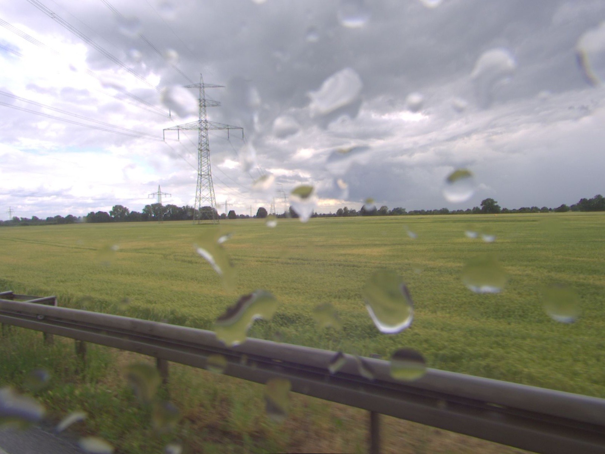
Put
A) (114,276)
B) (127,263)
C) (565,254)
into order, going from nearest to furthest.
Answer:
(114,276), (127,263), (565,254)

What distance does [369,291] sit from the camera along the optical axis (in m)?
12.6

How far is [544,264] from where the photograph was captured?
19217 mm

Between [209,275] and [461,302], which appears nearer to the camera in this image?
[461,302]

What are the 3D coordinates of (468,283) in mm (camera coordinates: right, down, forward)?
(6373, 2068, 14112)

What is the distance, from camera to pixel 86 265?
21787mm

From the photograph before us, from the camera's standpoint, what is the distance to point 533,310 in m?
10.0

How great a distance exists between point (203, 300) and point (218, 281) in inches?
181

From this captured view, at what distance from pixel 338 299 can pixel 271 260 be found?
12133mm

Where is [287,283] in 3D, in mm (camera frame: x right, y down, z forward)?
(-575, 2120, 14577)

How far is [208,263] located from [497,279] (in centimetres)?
1539

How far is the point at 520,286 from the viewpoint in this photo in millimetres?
13493

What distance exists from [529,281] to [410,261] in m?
7.56

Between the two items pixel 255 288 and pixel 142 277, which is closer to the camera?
pixel 255 288

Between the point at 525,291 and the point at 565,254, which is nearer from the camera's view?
the point at 525,291

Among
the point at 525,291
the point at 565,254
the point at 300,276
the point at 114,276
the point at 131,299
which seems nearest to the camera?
the point at 131,299

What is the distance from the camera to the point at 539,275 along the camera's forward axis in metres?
15.9

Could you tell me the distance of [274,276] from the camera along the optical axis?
644 inches

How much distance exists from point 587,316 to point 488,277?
5911 millimetres

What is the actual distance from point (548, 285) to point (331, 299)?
8.31 metres

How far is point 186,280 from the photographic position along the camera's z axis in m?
16.2

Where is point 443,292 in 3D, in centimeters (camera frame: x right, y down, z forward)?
(470, 209, 1226)

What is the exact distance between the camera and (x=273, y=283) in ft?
47.9
